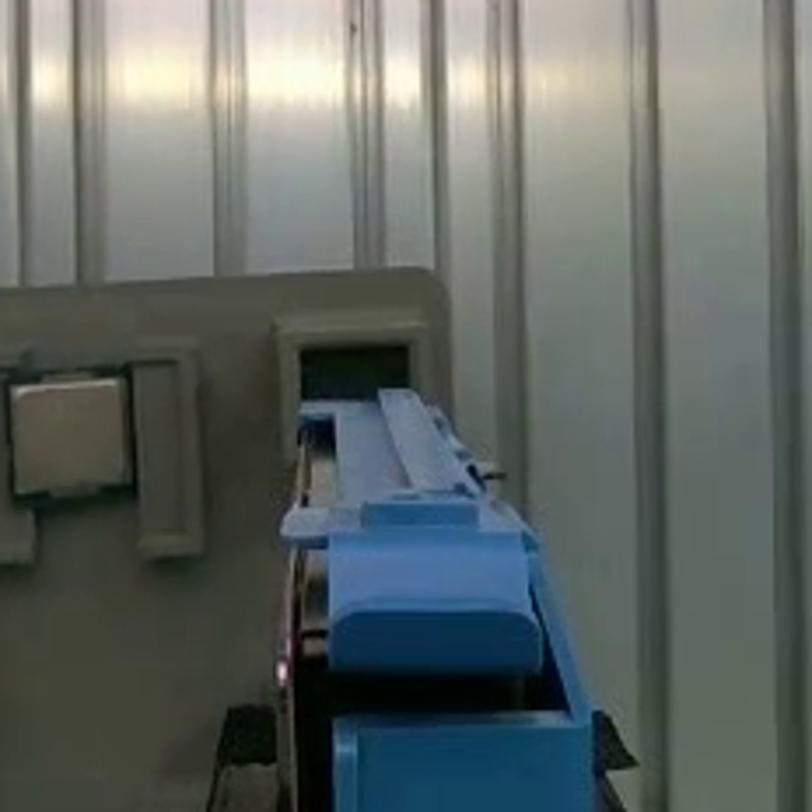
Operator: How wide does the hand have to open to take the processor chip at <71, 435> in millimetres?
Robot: 33
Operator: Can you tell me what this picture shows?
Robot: A blue mechanical device reaches over a dull grey-green panel holding a small square piece, with a ridged metallic surface behind it.
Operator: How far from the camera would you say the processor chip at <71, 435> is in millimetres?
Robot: 382
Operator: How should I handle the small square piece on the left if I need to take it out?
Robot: Hold it gently by its edges and lift it straight out without forcing it.
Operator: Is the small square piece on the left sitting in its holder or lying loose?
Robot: Sitting in its holder
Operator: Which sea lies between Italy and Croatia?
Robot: The Adriatic Sea
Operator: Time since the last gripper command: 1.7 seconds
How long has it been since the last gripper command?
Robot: It has been 1.7 seconds since the last gripper command.
